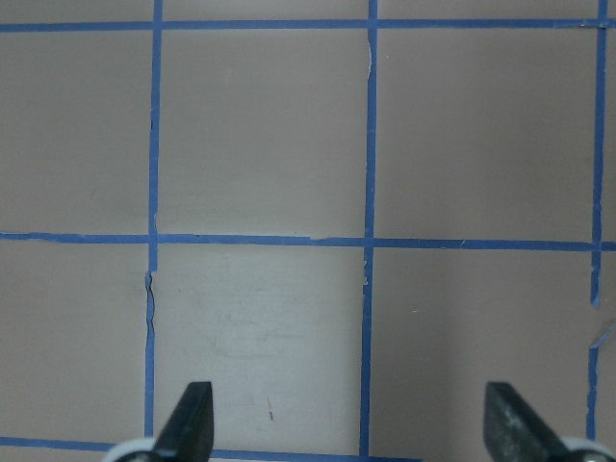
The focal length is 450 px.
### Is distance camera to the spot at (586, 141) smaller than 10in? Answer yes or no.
no

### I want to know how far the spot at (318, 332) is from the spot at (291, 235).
4.4in

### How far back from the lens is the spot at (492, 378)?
19.1in

